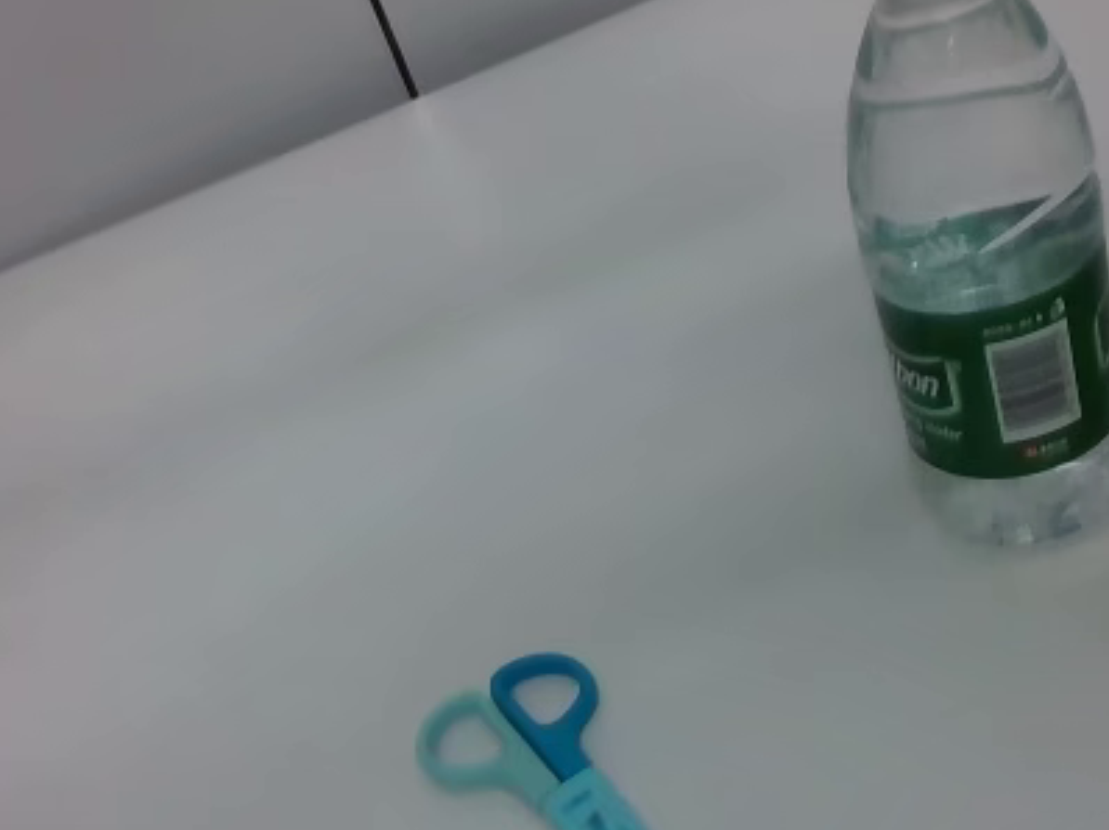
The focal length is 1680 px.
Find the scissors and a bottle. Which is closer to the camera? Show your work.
Scissors: at (539, 764), depth ≈ 44.4 cm
Bottle: at (973, 185), depth ≈ 39.5 cm
Depths: 39.5 < 44.4
Closer: bottle
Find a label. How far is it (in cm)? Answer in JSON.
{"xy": [1010, 388], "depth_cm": 42.3}
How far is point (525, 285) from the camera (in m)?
0.652
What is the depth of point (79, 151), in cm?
79.5
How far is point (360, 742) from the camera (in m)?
0.482
